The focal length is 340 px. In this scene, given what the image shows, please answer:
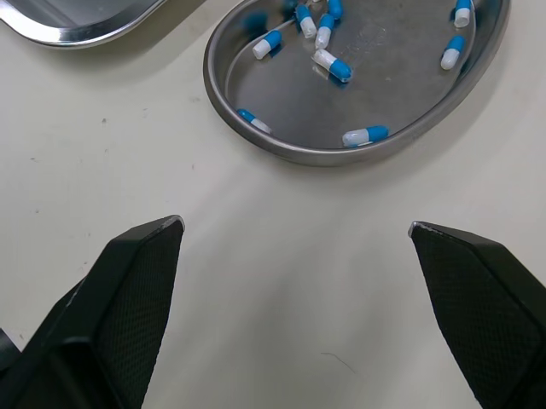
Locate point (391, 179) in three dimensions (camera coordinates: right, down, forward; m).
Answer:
(0.059, -0.013, 0.167)

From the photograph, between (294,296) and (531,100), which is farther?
(531,100)

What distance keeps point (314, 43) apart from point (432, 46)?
6.7cm

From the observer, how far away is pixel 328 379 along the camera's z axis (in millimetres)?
137

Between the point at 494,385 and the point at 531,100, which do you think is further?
the point at 531,100

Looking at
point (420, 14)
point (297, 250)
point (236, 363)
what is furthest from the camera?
point (420, 14)

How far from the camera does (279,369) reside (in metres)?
0.139

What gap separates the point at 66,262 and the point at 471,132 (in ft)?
0.709

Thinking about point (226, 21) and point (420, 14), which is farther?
point (420, 14)

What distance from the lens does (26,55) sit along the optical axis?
0.199m

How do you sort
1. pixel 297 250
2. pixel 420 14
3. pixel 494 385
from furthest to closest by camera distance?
pixel 420 14, pixel 297 250, pixel 494 385

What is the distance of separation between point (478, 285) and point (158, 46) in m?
0.203

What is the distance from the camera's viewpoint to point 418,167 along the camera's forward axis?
168mm

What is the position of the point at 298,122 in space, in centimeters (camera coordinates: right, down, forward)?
(1.3, -4.4, 17.6)

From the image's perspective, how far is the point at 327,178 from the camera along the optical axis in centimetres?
16.9

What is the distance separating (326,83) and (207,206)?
0.310 feet

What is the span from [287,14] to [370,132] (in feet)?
0.288

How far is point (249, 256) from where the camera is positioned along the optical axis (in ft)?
0.515

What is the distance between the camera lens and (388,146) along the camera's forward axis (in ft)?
0.476

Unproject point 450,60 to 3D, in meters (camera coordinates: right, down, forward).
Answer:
(0.095, -0.078, 0.176)

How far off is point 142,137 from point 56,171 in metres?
0.048

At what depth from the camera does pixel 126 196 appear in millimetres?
171

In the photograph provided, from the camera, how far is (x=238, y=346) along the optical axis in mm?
140
